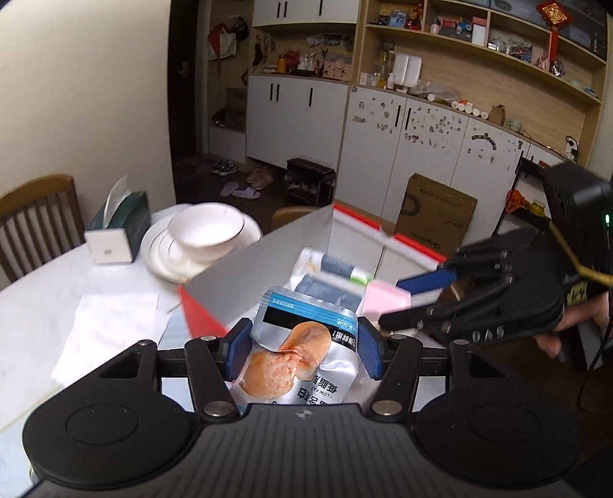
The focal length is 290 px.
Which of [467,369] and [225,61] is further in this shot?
[225,61]

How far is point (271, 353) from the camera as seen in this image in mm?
133

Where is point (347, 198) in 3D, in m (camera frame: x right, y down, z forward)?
(0.334, -0.439, 2.153)

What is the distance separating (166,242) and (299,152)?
1.969 metres

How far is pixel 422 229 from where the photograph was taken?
1.703m

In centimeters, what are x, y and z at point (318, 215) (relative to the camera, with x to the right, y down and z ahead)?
(2.2, -6.1, 43.5)

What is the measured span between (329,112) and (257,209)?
0.916 metres

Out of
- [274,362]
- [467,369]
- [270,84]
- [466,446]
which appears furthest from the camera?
[270,84]

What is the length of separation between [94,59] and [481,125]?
6.409ft

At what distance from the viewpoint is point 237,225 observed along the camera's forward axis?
0.429 meters

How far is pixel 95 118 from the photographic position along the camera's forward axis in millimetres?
814

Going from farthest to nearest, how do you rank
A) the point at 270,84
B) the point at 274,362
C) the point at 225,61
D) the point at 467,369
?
the point at 225,61, the point at 270,84, the point at 274,362, the point at 467,369

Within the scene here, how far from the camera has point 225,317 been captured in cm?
36.3

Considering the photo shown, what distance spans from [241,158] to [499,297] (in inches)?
111.89

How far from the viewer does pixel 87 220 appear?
976mm

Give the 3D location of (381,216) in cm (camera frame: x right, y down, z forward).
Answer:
(56.4, -28.6, 204.2)

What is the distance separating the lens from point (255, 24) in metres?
1.830

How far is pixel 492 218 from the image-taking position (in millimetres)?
1509

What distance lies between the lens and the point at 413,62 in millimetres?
1594

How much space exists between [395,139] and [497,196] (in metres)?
0.759

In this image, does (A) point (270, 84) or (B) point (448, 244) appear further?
(A) point (270, 84)

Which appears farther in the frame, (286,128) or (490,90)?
(286,128)

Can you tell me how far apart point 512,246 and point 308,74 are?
2327mm
